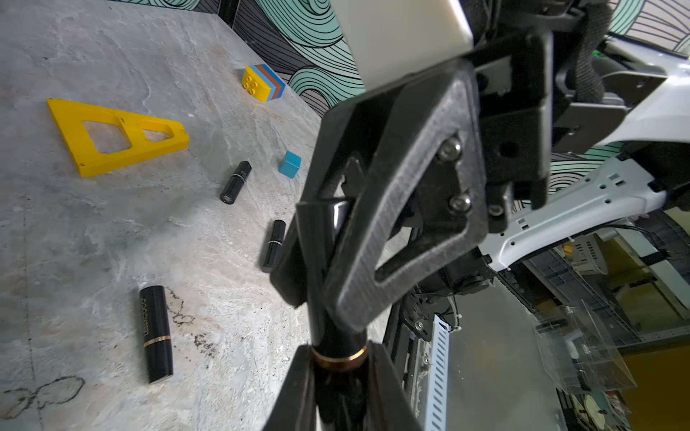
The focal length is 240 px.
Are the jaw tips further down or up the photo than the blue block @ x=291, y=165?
down

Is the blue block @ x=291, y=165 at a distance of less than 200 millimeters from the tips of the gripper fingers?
nope

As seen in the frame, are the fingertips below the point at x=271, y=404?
nope

